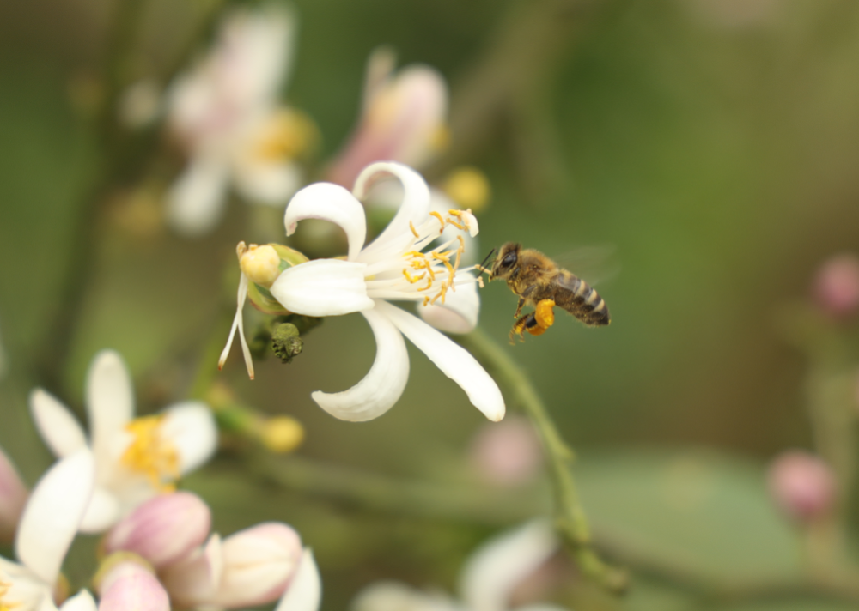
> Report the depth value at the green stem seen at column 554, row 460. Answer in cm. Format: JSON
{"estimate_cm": 15.5}
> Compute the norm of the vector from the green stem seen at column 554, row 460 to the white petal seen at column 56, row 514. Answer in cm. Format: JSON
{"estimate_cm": 5.8}
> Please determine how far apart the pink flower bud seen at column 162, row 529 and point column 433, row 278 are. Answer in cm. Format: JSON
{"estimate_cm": 4.2}
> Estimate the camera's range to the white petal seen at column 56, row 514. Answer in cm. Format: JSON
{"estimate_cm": 14.8}
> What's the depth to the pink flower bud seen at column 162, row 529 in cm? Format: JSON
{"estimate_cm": 15.0}
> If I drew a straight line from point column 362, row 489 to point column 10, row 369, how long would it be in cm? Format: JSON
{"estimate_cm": 6.4}
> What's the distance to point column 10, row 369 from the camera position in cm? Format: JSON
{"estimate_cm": 17.2}
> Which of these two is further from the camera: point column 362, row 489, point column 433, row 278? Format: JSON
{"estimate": "point column 362, row 489"}
